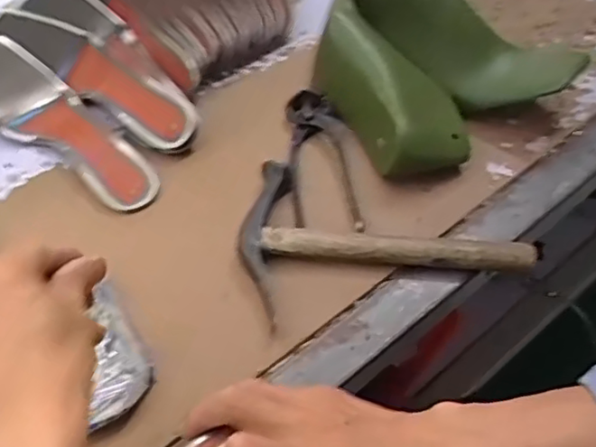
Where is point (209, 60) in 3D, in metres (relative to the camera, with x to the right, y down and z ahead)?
(-0.089, -0.165, 0.642)

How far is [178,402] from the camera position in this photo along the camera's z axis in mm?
437

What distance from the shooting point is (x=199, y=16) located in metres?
0.645

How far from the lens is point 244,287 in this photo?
475 mm

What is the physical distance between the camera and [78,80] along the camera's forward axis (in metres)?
0.623

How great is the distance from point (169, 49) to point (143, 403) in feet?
1.175

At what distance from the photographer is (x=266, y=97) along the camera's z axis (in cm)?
60.9

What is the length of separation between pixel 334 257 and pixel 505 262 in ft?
0.415

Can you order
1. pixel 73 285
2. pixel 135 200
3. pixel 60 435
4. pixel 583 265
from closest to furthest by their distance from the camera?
1. pixel 60 435
2. pixel 73 285
3. pixel 135 200
4. pixel 583 265

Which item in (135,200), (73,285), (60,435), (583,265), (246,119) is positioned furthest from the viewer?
(583,265)

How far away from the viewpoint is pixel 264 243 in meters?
0.495

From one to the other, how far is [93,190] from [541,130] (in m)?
0.402

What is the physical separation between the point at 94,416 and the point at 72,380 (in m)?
0.144

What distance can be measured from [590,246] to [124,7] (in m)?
0.672

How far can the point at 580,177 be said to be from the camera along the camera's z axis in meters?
0.548

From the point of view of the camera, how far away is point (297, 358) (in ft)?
1.485

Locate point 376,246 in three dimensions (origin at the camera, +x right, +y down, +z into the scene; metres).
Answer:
(0.060, 0.018, 0.490)

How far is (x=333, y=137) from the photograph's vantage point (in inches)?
23.05

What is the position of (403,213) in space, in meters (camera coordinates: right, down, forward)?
(0.092, -0.009, 0.564)

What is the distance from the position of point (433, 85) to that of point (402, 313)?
251 millimetres

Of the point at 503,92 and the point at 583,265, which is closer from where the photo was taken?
the point at 503,92

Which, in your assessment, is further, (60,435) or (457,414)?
(457,414)

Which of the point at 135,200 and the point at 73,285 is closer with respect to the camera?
the point at 73,285
